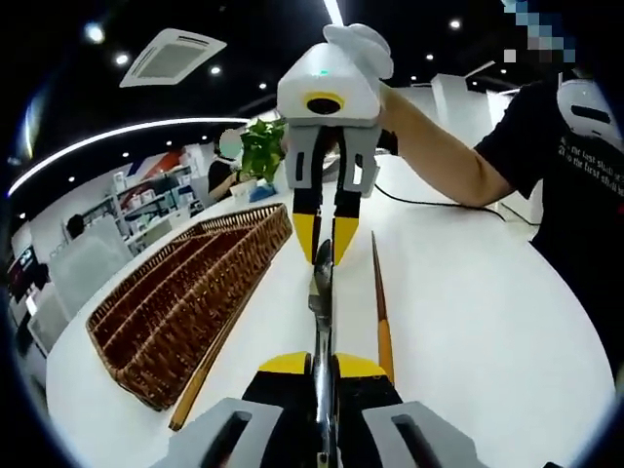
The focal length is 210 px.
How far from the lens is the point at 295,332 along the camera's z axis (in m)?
0.156

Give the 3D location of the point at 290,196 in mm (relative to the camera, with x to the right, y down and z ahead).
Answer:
(-112, -192, 680)

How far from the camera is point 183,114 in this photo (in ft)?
8.374

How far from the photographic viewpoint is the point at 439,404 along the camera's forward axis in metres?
0.077

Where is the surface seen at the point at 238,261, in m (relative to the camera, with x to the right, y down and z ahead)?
(-0.093, 0.010, 0.214)

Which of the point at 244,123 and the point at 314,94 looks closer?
the point at 314,94

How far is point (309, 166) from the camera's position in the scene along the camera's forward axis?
0.551 ft

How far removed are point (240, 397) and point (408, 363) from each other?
0.115 m

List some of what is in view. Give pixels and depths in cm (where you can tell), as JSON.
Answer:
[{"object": "brown wicker tray", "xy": [185, 292]}, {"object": "black shirt", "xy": [556, 166]}, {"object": "potted plant", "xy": [261, 146], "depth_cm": 62.7}, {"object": "white table", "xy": [468, 322], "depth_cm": 11.9}, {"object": "metal table knife", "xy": [320, 292], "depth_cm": 16.0}]

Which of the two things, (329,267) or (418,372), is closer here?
(418,372)

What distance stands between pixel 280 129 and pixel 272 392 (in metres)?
0.726

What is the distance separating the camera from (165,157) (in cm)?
328.7

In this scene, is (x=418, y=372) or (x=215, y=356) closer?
(x=418, y=372)

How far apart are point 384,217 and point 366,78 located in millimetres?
251

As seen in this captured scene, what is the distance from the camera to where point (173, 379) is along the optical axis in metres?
0.107

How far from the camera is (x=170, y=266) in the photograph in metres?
0.270

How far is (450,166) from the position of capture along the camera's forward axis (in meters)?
0.237

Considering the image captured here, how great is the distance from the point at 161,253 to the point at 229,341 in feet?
0.980
